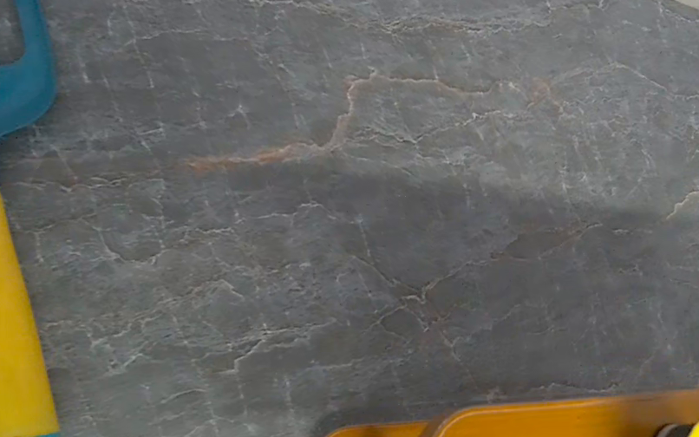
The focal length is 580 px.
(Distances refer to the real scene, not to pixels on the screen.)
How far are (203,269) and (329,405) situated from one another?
86 millimetres

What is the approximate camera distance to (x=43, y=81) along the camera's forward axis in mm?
300

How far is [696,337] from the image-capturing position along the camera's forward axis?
14.99 inches

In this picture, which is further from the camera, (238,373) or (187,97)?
(187,97)

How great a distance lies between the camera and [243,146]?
326 millimetres

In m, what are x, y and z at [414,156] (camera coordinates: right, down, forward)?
(0.041, -0.032, 0.355)

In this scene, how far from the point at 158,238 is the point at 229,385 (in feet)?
0.237

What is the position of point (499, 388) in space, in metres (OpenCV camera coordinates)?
(0.087, 0.093, 0.321)

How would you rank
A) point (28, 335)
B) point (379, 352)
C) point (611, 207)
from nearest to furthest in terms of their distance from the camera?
1. point (28, 335)
2. point (379, 352)
3. point (611, 207)

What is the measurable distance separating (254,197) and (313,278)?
0.048m

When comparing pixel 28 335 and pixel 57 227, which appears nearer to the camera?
pixel 28 335

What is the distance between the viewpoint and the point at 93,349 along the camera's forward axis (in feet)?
0.897

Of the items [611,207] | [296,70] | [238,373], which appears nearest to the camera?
[238,373]

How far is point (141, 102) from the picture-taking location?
1.043 feet

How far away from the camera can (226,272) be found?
30.1 cm

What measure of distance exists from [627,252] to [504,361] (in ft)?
0.428

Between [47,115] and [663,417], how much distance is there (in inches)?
11.30

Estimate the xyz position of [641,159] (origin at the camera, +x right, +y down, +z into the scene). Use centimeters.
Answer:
(21.8, -4.2, 41.5)

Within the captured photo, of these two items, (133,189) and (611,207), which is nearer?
(133,189)

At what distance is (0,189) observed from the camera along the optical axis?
0.941 ft

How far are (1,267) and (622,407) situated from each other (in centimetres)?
24.0

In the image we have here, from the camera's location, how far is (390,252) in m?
0.330

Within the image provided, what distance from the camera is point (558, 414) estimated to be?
16.9 cm
